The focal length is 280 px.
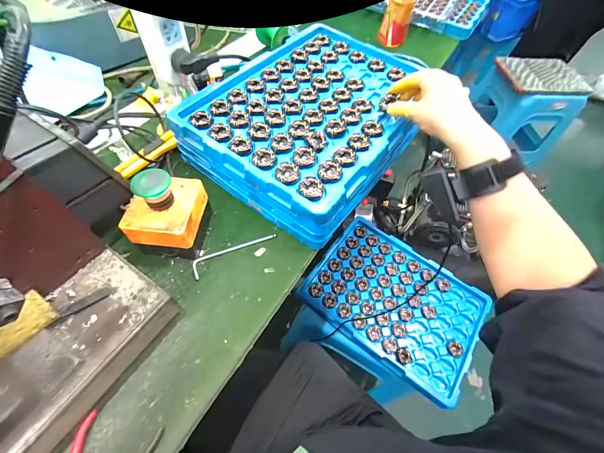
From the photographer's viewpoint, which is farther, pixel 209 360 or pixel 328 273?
pixel 328 273

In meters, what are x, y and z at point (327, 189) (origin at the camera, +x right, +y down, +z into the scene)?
(0.032, -0.045, 0.343)

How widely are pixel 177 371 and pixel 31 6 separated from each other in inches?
27.05

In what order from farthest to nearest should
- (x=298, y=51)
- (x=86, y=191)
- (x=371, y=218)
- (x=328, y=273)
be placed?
(x=371, y=218) > (x=328, y=273) > (x=298, y=51) > (x=86, y=191)

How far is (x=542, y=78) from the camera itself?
1.164 metres

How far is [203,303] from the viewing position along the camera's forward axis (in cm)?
32.9

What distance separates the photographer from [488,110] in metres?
1.299

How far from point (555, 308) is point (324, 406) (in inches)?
12.27

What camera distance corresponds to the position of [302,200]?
1.064 feet

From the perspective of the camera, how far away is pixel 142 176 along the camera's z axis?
0.961 feet

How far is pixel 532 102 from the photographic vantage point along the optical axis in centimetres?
112.7

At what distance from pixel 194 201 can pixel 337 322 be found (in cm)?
40.7

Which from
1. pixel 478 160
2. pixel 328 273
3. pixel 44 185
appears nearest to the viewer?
pixel 44 185

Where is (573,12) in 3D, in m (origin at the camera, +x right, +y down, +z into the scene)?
(1.230, -0.971, 1.266)

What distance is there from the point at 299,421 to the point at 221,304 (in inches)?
8.23

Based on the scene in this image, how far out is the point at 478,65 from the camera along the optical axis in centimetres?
176.9

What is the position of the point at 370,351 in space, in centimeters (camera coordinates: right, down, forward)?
(14.2, 25.9, 57.5)

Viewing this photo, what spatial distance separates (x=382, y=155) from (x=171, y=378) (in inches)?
14.28

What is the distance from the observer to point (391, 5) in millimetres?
641

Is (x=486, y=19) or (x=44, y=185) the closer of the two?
(x=44, y=185)

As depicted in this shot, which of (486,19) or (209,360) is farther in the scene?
(486,19)

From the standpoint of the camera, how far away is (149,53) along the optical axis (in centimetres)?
46.1

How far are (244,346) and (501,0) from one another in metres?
1.925
